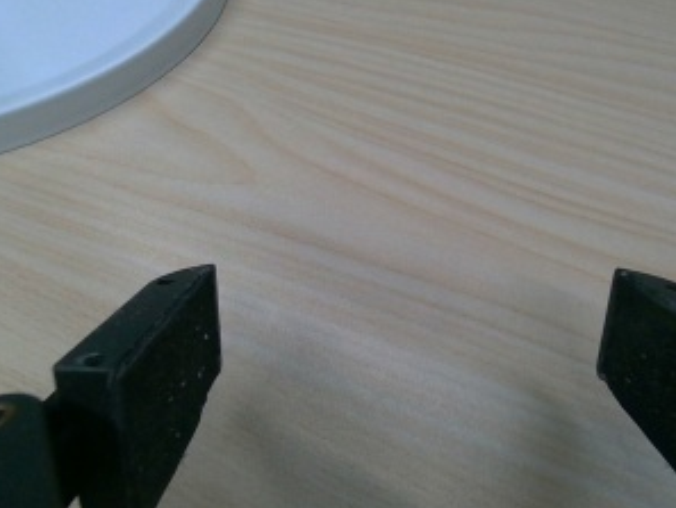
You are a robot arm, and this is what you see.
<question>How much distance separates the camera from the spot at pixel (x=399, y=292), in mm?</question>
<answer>125mm</answer>
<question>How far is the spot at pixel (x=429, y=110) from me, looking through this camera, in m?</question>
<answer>0.164m</answer>
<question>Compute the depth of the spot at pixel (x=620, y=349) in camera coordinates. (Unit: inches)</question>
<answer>3.2in</answer>
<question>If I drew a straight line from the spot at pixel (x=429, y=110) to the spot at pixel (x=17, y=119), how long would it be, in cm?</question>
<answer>12.5cm</answer>
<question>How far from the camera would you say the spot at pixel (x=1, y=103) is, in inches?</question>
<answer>5.8in</answer>
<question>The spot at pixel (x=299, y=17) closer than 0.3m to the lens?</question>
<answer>yep</answer>
